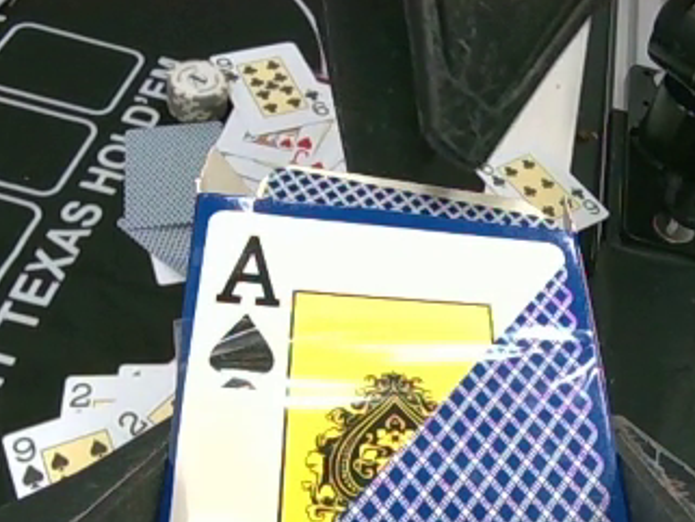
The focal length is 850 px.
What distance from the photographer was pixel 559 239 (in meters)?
0.146

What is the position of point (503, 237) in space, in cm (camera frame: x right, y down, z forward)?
(2.7, -0.4, 14.5)

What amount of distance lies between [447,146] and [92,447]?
0.334 meters

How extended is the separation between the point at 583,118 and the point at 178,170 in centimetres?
30.7

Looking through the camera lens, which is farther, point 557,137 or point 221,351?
point 557,137

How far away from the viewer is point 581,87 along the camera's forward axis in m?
0.678

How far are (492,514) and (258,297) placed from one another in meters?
0.049

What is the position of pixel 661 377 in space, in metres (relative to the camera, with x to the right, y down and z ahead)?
(0.192, 0.071, 0.502)

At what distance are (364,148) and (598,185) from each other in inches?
17.04

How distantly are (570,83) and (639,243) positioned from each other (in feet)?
0.558

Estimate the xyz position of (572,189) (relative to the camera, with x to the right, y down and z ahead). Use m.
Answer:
(0.161, -0.051, 0.600)

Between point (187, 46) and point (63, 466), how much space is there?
336mm

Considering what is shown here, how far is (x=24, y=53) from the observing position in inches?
24.39

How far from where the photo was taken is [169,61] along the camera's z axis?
2.075ft

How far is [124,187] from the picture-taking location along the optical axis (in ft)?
1.810

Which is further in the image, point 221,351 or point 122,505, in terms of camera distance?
point 221,351

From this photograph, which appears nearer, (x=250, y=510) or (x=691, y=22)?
(x=250, y=510)

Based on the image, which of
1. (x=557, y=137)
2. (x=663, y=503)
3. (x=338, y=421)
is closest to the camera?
(x=663, y=503)

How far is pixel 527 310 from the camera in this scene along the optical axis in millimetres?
136

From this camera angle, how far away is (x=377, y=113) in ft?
0.708

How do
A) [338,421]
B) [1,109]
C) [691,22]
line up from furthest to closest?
[1,109] → [691,22] → [338,421]

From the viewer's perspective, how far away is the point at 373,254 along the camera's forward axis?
0.460 feet

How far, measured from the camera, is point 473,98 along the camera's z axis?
6.38 inches
